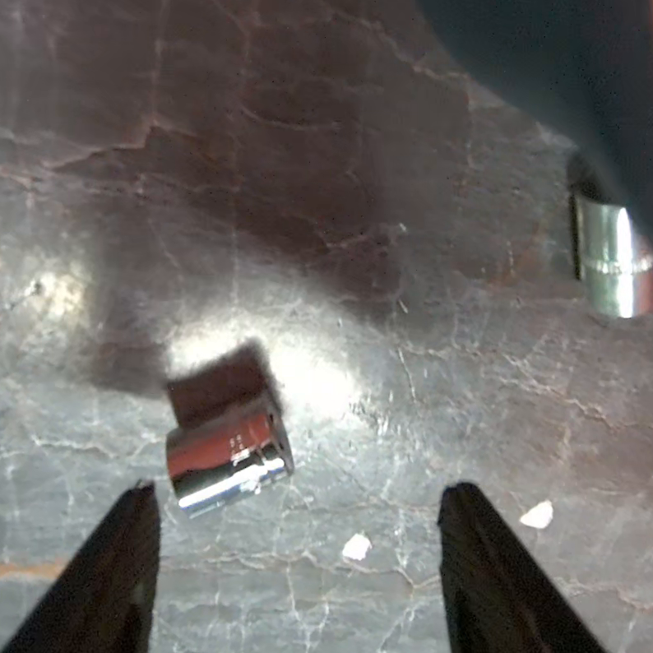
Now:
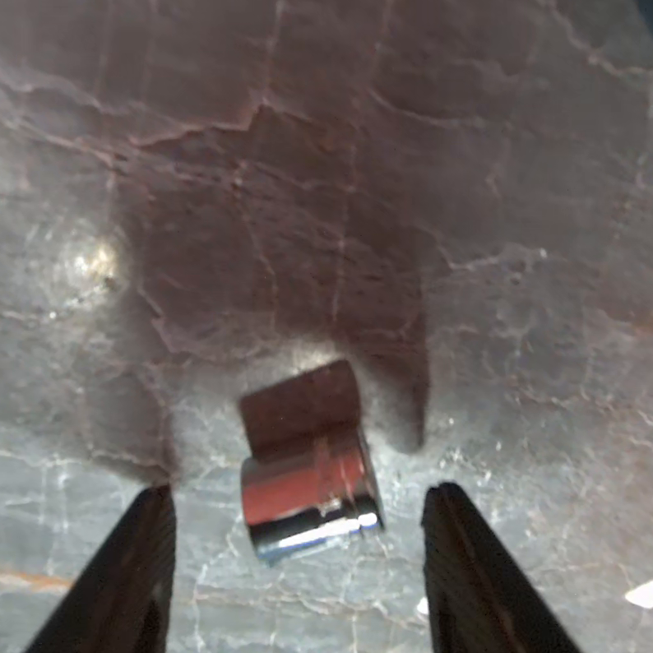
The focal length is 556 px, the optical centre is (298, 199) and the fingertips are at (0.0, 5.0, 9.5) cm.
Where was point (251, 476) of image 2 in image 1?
[175, 447]
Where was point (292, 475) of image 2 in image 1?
[212, 442]
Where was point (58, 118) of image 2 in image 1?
out of view
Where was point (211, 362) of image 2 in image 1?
[134, 348]
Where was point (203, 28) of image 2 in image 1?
[97, 67]
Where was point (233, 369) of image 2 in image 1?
[153, 353]
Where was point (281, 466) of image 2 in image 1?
[202, 436]
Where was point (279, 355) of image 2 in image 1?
[192, 337]
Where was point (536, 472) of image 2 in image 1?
[426, 416]
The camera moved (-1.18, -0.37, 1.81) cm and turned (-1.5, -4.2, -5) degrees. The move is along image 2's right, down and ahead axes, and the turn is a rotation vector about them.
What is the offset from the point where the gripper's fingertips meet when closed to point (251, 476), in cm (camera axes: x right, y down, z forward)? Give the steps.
In image 1: (175, 447)
Lens distortion: small
Without the rotation = (175, 447) rotated by (1.5, 4.2, 5) degrees = (198, 417)
Disparity in y = 417 - 476 = -59 px
Pixels from centre = 417 - 199 = 218 px
Depth = (focal length * move down - pixels from centre * move ahead) / disparity = (556 * (-0.37) - 218 * 1.81) / (-59) = (-205.72 - 394.58) / (-59) = -600.3 / (-59) = 10.2 cm
Right of the camera ≈ -0.9 cm
Down from the camera ≈ 4.8 cm
Offset = (right, down, depth) - fingertips = (-0.9, 4.8, 10.2) - (0.0, 5.0, 9.5) = (-0.9, -0.2, 0.7) cm
Between the fingers? maybe
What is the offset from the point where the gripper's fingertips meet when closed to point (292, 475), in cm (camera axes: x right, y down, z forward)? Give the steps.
In image 1: (212, 442)
Lens distortion: small
Without the rotation = (212, 442) rotated by (1.5, 4.2, 5) degrees = (234, 416)
Disparity in y = 416 - 475 = -59 px
Pixels from centre = 416 - 199 = 217 px
Depth = (focal length * move down - pixels from centre * move ahead) / disparity = (556 * (-0.37) - 217 * 1.81) / (-59) = (-205.72 - 392.77) / (-59) = -598.49 / (-59) = 10.1 cm
Right of the camera ≈ -0.1 cm
Down from the camera ≈ 4.7 cm
Offset = (right, down, depth) - fingertips = (-0.1, 4.7, 10.1) - (0.0, 5.0, 9.5) = (-0.1, -0.3, 0.6) cm
Between the fingers? maybe
